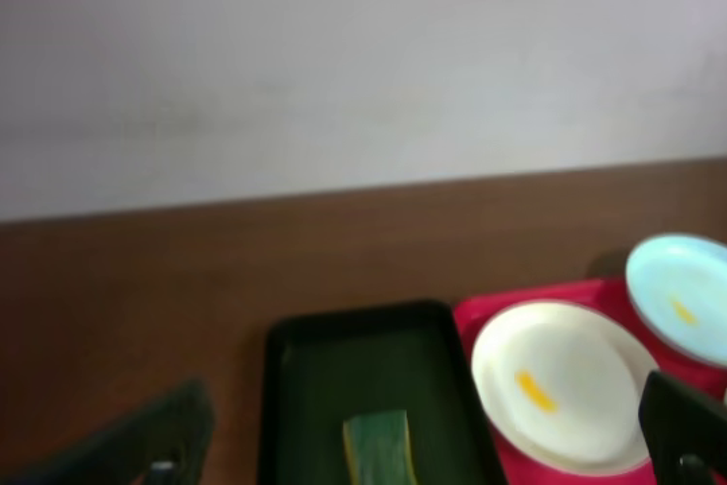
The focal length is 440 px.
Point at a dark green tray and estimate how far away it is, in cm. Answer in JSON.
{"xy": [372, 359], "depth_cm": 45.6}
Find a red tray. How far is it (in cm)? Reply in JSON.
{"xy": [597, 294], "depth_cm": 53.4}
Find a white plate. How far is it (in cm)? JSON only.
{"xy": [564, 365], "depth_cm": 45.6}
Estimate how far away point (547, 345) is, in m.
0.47
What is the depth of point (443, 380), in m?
0.44
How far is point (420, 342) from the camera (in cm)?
47.3
